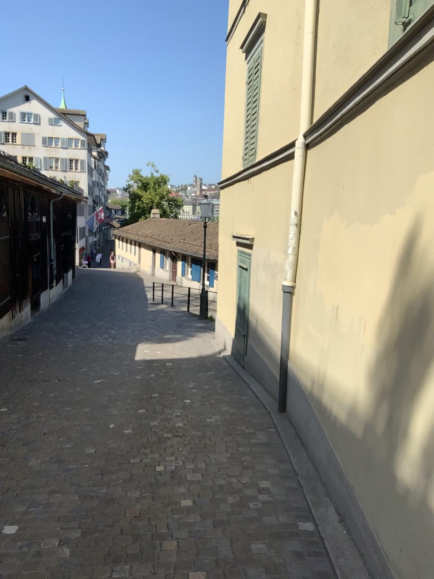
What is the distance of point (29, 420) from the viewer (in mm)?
4961

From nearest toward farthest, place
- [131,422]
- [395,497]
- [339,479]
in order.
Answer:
[395,497] < [339,479] < [131,422]

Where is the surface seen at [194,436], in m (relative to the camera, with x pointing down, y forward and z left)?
(1.37, 4.47, 0.22)

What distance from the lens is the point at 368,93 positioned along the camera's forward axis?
8.98 feet

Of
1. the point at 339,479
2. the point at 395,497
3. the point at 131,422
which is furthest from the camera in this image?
the point at 131,422

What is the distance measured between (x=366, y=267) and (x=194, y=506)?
72.0 inches

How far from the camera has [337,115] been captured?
3383 millimetres

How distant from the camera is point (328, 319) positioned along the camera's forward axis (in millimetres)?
3469

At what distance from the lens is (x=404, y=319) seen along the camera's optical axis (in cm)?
204

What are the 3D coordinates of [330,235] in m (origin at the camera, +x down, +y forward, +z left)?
(-0.38, 3.52, -0.81)

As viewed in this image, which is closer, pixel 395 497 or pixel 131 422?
pixel 395 497

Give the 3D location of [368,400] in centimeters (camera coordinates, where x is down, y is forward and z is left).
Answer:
(57, 247, -77)

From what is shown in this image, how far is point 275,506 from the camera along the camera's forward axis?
305 cm

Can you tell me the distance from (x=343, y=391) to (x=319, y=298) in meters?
0.98

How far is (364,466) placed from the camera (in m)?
2.48

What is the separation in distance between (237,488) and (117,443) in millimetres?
1416

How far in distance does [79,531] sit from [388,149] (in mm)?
2686

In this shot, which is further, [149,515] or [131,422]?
[131,422]

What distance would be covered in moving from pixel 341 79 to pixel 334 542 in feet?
9.90

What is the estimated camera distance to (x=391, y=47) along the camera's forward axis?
2.34 metres

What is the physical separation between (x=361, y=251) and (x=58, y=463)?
2.84 m

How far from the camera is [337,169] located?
3.39 metres
